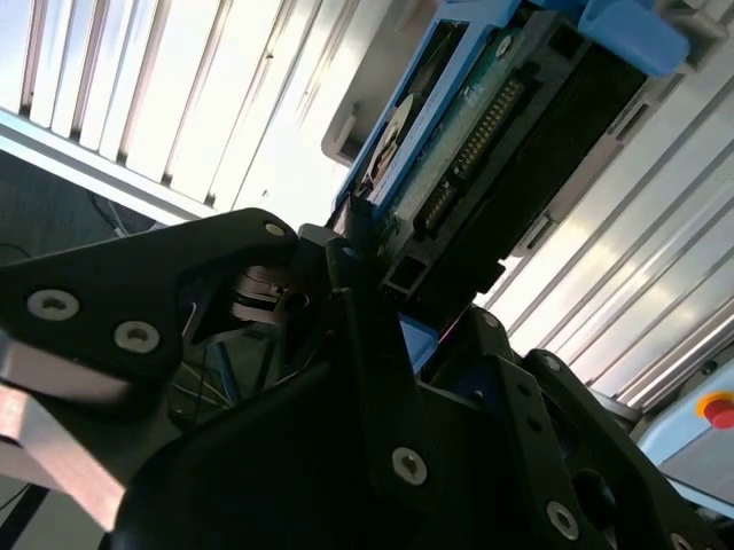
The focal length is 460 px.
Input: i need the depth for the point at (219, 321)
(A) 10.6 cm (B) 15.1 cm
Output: (A)
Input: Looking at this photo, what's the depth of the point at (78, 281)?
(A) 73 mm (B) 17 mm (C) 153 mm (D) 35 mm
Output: (A)
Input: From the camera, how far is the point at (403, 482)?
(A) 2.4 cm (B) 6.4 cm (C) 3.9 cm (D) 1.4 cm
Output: (B)
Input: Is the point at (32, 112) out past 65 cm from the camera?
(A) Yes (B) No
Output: (B)
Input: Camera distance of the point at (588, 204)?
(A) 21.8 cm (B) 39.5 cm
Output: (B)
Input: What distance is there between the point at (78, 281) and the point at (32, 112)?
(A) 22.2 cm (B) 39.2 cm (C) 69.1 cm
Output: (B)
